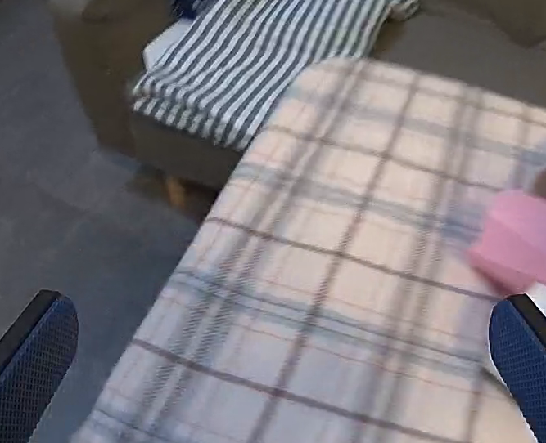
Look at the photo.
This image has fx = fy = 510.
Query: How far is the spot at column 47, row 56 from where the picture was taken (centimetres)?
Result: 131.3 cm
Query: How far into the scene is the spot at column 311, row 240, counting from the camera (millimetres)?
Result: 307 mm
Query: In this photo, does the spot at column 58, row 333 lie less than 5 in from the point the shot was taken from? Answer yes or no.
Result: Yes
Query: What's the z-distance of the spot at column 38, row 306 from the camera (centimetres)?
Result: 9.5 cm
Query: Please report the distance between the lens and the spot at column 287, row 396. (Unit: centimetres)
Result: 24.6 cm
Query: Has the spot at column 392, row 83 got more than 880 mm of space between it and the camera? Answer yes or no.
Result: No
